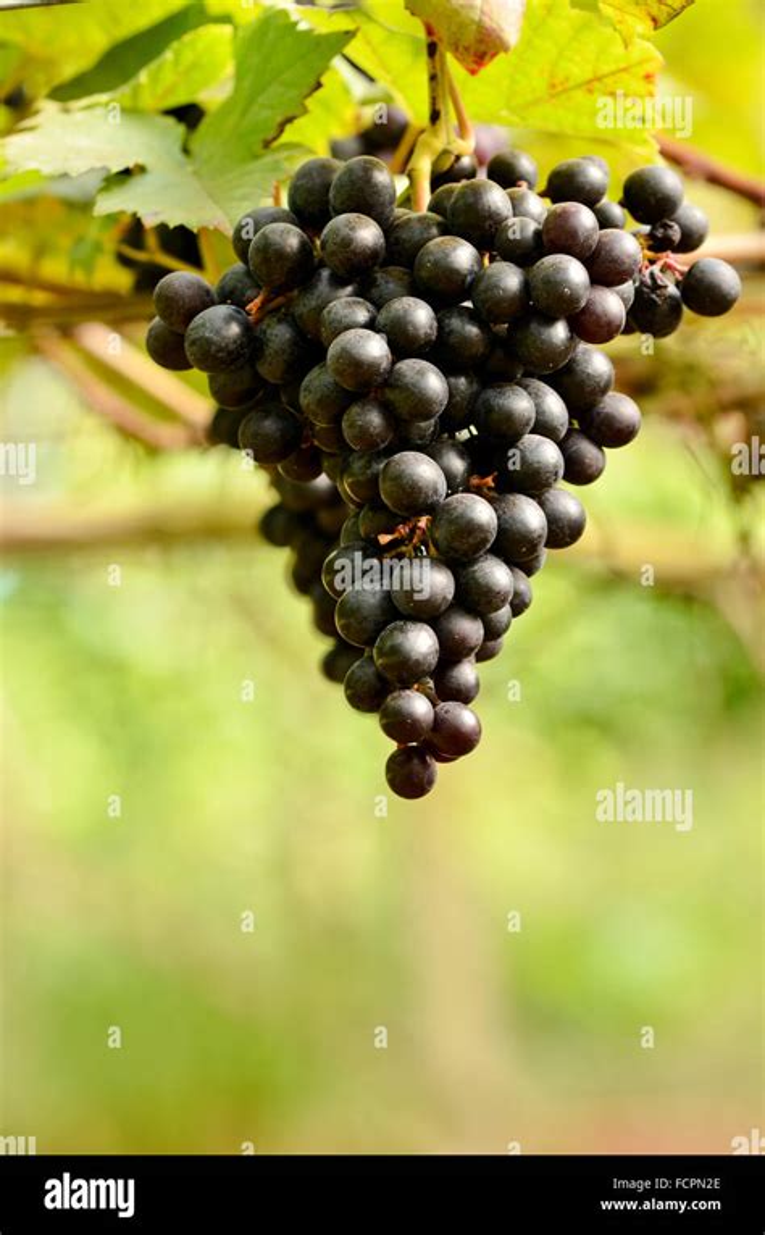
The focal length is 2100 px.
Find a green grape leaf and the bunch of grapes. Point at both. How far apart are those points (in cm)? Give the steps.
Green grape leaf: at (199, 191), depth ≈ 60.4 cm
Bunch of grapes: at (433, 402), depth ≈ 50.0 cm
Gap across the image ≈ 9.6 cm
Depth gap = 60.4 − 50.0 = 10.4 cm
Straight-line distance = √(gap across the image² + depth gap²) = √(9.6² + 10.4²) = 14.2 cm
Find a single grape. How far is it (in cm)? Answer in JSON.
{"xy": [363, 191], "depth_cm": 52.2}
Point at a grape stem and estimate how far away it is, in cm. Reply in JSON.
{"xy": [438, 125], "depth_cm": 56.7}
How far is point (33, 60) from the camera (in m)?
0.724
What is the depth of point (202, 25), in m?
0.648
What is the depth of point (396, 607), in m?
0.505
